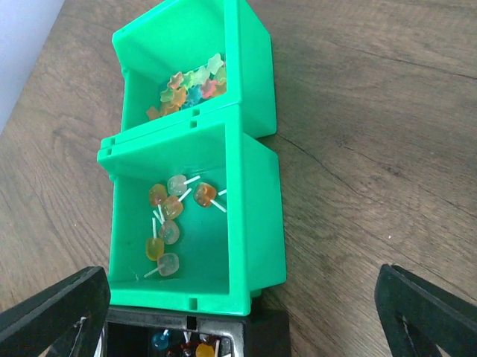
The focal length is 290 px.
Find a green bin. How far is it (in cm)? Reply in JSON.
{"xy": [231, 252], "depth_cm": 15.9}
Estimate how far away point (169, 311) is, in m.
0.176
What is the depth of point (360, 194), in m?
0.204
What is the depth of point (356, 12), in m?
0.234
